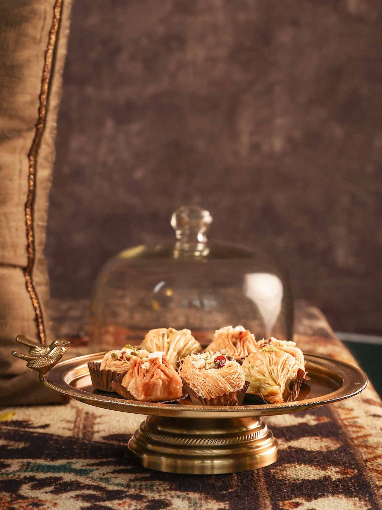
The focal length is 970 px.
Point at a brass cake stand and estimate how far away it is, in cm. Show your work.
Pixel: (203, 425)
Endpoints: (15, 353), (356, 394)
Span in the image = √((356 − 15)² + (394 − 353)²) = 343 px
Real span ≈ 26.9 cm
Distance = focal length × real span ÷ span in the image = 970 × 26.9 ÷ 343 = 76.1 cm
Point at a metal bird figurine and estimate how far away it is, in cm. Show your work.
Pixel: (42, 354)
Endpoints: (11, 354), (63, 355)
Span in the image = √((63 − 11)² + (355 − 354)²) = 52 px
Real span ≈ 4.1 cm
Distance = focal length × real span ÷ span in the image = 970 × 4.1 ÷ 52 = 76.5 cm
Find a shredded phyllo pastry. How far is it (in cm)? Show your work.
Pixel: (212, 374)
Endpoints: (179, 368), (245, 380)
Span in the image = √((245 − 179)² + (380 − 368)²) = 67 px
Real span ≈ 5.0 cm
Distance = focal length × real span ÷ span in the image = 970 × 5.0 ÷ 67 = 72.4 cm
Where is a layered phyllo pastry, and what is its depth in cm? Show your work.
Pixel: (149, 379)
Endpoints: (111, 382), (181, 379)
Span in the image = √((181 − 111)² + (382 − 379)²) = 70 px
Real span ≈ 5.3 cm
Distance = focal length × real span ÷ span in the image = 970 × 5.3 ÷ 70 = 73.4 cm
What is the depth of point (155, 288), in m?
1.125
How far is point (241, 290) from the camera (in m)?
1.118
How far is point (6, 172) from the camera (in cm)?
94.7
